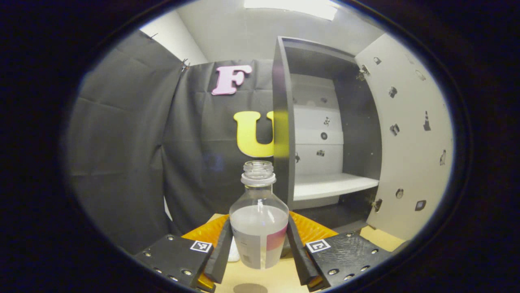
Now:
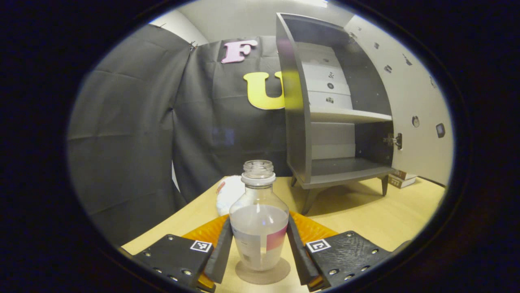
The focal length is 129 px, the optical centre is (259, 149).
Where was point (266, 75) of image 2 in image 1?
[258, 115]
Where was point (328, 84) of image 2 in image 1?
[322, 133]
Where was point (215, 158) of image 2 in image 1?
[205, 199]
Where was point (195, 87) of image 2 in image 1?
[183, 123]
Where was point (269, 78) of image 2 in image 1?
[261, 120]
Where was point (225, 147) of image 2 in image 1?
[214, 190]
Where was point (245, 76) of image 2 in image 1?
[235, 116]
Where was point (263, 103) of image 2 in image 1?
[253, 149]
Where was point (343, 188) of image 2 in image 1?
hidden
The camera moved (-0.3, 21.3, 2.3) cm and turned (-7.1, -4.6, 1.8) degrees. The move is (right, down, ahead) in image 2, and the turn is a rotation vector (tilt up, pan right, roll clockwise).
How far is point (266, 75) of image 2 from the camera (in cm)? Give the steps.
Same point in image 1: (258, 115)
Lens distortion: too large to triangulate
Depth by eye ≈ 70.7 cm
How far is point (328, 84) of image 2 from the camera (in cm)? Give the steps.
Same point in image 1: (322, 133)
Lens distortion: too large to triangulate
Depth by eye ≈ 52.7 cm
